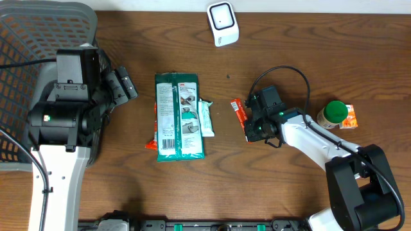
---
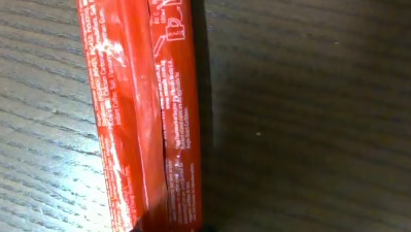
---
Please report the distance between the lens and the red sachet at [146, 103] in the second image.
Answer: 8.5 cm
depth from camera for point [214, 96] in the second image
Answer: 9.4 cm
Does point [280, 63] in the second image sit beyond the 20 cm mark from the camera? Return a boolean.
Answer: false
